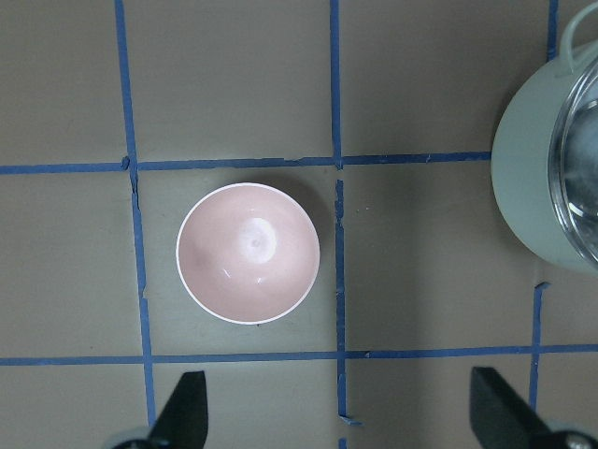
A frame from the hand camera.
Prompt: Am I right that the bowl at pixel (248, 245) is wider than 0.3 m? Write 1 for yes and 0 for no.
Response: 0

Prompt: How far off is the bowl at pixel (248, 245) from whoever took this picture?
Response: 51.2 cm from the camera.

